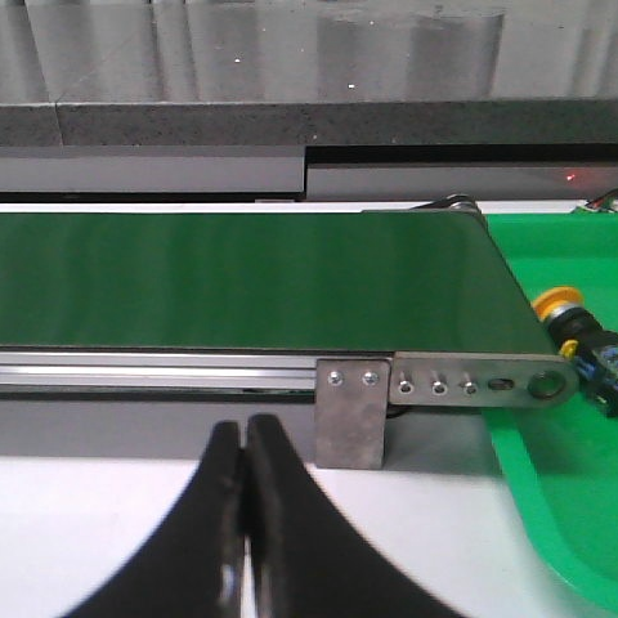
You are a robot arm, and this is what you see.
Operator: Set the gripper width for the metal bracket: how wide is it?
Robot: 1.3 inches
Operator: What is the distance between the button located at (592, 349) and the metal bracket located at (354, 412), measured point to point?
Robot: 5.8 inches
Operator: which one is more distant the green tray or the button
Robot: The button
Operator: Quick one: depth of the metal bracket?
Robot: 11.9 inches
